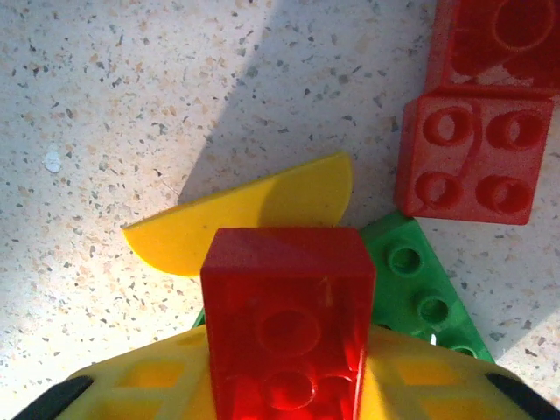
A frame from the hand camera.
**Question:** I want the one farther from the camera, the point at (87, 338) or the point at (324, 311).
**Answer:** The point at (87, 338)

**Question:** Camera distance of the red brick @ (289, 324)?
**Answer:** ~7.0 centimeters

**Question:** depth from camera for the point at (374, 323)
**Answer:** ~10.0 centimeters

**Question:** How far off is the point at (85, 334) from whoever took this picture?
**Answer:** ~14.1 centimeters

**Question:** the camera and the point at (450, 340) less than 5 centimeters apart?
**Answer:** No

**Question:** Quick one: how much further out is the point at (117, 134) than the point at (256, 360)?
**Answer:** ~4.9 centimeters

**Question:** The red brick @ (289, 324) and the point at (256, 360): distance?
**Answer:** ~1.1 centimeters

